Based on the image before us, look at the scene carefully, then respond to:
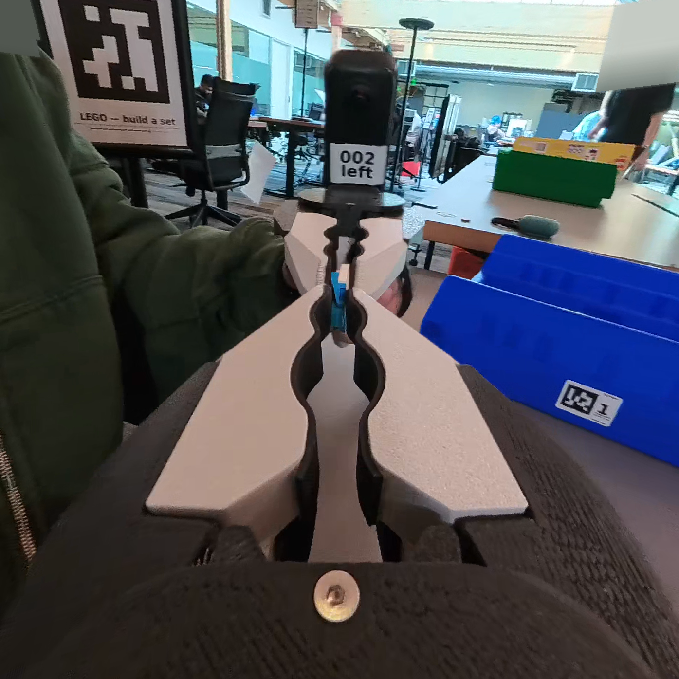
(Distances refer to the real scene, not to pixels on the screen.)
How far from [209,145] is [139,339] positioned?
2468 mm

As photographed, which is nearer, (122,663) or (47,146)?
(122,663)

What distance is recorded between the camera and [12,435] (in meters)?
0.26

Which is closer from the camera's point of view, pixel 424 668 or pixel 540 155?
pixel 424 668

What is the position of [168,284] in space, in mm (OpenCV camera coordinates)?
(-164, -54, 375)

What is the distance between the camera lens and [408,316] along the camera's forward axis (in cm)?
49.3

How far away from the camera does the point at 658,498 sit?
28.3 cm

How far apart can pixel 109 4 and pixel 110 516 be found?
2.847ft

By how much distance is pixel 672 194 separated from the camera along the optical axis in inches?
160.87

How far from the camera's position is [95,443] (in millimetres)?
302

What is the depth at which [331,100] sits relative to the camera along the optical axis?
0.24 m

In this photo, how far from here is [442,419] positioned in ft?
0.27

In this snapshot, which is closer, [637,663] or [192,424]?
[637,663]

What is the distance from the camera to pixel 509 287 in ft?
1.65

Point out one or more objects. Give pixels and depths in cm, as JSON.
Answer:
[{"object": "blue bin", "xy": [631, 363], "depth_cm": 28.8}]

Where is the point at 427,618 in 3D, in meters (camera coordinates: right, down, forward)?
(0.011, 0.034, 0.049)

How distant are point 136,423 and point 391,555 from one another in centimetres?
34.0

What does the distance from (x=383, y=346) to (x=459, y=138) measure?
15.032ft
